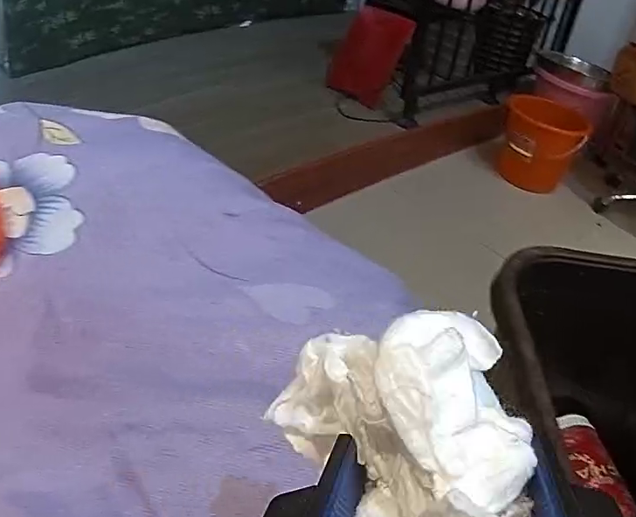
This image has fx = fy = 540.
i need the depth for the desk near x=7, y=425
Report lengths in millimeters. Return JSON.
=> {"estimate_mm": 216}
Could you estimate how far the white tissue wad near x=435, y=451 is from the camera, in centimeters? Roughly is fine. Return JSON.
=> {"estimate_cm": 10}
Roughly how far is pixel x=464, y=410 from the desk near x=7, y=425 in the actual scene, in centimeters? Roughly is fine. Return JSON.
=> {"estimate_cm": 22}
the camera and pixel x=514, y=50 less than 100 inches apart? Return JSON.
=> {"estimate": true}
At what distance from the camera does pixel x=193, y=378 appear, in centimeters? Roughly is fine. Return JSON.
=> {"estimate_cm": 23}
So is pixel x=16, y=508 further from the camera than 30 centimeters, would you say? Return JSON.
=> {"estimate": false}
